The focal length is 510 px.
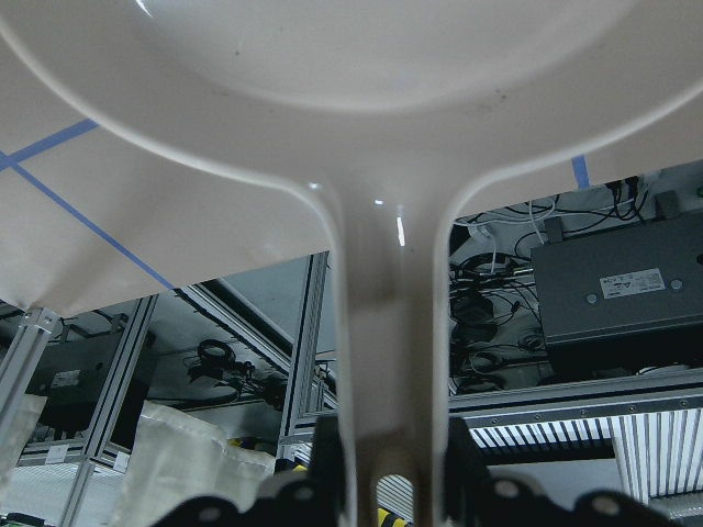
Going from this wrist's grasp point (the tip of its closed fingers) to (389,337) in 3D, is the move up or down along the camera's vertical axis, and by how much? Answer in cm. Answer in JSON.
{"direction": "up", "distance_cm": 3.9}

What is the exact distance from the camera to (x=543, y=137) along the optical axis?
13.9cm

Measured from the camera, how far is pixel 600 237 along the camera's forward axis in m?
1.36

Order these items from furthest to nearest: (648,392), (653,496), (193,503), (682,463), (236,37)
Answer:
1. (653,496)
2. (682,463)
3. (648,392)
4. (236,37)
5. (193,503)

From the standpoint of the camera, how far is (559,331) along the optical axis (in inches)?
50.30

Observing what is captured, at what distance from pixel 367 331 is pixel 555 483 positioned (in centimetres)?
112.0

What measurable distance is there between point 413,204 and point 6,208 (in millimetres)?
530

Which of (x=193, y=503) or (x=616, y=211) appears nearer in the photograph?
(x=193, y=503)

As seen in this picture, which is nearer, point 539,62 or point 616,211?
point 539,62

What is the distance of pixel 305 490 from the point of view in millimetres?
113

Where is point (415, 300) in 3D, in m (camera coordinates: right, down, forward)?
(0.016, 0.009, 0.130)

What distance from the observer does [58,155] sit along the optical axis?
1.488ft

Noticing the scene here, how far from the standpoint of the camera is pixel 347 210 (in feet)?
0.43

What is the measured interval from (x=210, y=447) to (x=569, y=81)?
1810 mm

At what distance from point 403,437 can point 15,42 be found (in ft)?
0.45

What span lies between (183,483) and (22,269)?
3.990 feet

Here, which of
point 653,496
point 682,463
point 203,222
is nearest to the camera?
point 203,222

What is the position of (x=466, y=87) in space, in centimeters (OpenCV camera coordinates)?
(3.6, -5.6, 16.1)

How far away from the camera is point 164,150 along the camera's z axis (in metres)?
0.13

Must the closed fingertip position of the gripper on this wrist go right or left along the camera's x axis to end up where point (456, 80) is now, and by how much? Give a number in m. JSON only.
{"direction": "right", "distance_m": 0.021}

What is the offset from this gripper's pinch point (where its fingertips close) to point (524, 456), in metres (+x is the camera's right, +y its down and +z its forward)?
(0.338, 0.333, 0.879)

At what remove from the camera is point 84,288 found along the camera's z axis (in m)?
0.62

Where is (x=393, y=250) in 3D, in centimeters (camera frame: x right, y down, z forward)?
(1.0, -0.4, 13.1)

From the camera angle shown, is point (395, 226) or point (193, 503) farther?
point (395, 226)

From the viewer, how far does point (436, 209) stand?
13.4 cm

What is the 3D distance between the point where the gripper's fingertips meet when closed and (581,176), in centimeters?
36.1

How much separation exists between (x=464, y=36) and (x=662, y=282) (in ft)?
4.22
